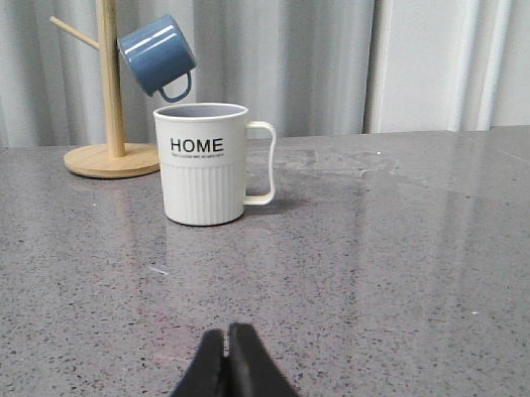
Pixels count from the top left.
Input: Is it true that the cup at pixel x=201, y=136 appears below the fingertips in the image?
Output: No.
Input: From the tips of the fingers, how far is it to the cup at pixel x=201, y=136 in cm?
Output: The cup at pixel x=201, y=136 is 28.8 centimeters away.
